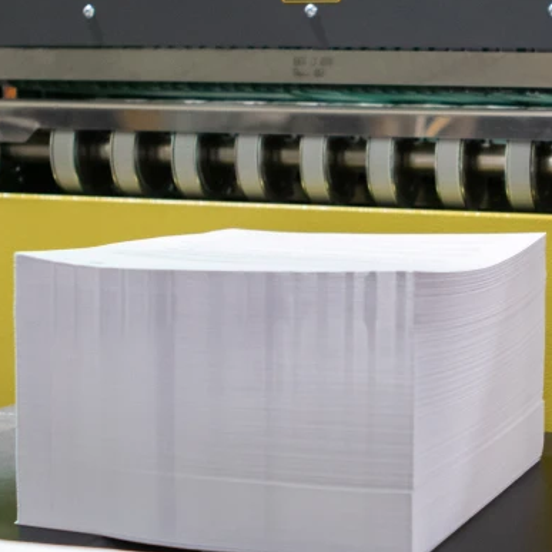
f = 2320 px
the flat stack of white paper at [281, 388] or the roller conveyor nearer to camera
Answer: the flat stack of white paper
Along the viewing direction, how far away is the metal shaft at [311, 171]? [cm]
Answer: 166 centimeters
